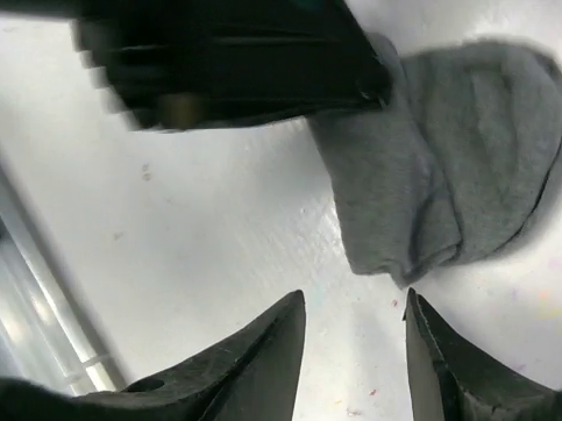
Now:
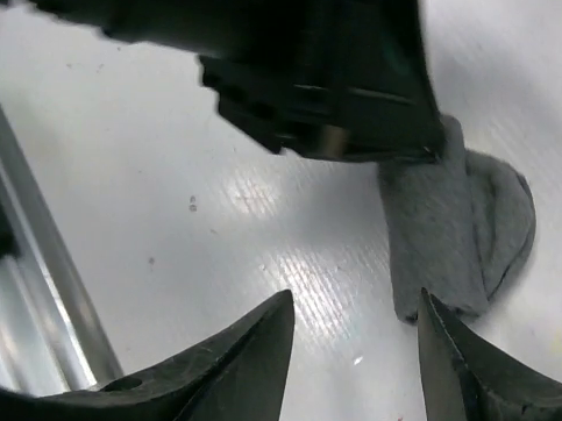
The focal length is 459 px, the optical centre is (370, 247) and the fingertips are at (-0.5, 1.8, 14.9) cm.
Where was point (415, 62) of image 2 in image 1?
out of view
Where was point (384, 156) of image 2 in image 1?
[302, 111]
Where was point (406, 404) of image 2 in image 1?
[378, 376]
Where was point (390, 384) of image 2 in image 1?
[360, 355]
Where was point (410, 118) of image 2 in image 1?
[333, 60]
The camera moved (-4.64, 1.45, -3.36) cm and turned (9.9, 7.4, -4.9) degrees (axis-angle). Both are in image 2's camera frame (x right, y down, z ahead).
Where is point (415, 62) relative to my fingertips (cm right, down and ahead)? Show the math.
Same point in image 1: out of view, so can't triangulate
Depth by eye ~ 17.3 cm
Right of the camera = (x - centre x) * depth / focal length = (415 - 370) * 17.3 / 459 = 1.7 cm
Down from the camera = (y - centre y) * depth / focal length = (62 - 247) * 17.3 / 459 = -7.0 cm
From the fingertips = (right, down, depth) - fingertips = (1.7, -7.0, 17.3) - (-0.5, 1.8, 14.9) = (2.2, -8.8, 2.4) cm
Between the fingers? no
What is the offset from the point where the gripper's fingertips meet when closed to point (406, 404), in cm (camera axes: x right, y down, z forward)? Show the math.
Same point in image 1: (378, 376)
Lens distortion: small
With the camera's turn undone = (378, 376) rotated by (-9.9, -7.4, 4.9) degrees = (301, 466)
Disparity in x = 301 - 406 = -105 px
Pixels from centre = 301 - 370 = -69 px
Depth = (focal length * move right - pixels from centre * move ahead) / disparity = (459 * (-4.64) - (-69) * (-3.36)) / (-105) = (-2129.76 - 231.84) / (-105) = -2361.6 / (-105) = 22.5 cm
Right of the camera = (x - centre x) * depth / focal length = (406 - 370) * 22.5 / 459 = 1.8 cm
Down from the camera = (y - centre y) * depth / focal length = (404 - 247) * 22.5 / 459 = 7.7 cm
From the fingertips = (right, down, depth) - fingertips = (1.8, 7.7, 22.5) - (-0.5, 1.8, 14.9) = (2.3, 5.9, 7.6) cm
Between the fingers? no
